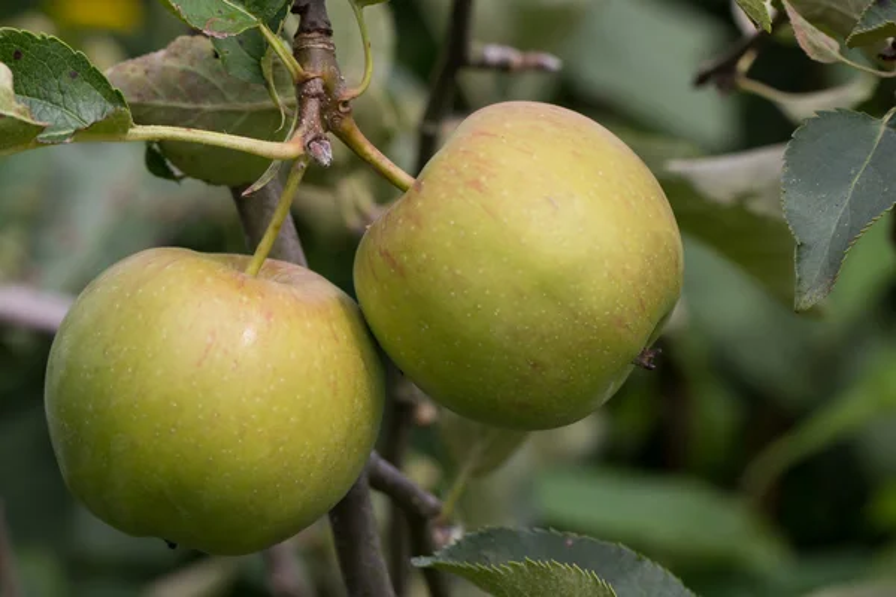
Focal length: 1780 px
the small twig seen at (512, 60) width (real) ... 0.007 m
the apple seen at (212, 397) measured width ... 0.067 m
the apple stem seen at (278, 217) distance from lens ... 0.366 m
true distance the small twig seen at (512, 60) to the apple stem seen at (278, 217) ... 0.167 m
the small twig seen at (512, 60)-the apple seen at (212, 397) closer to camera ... the apple
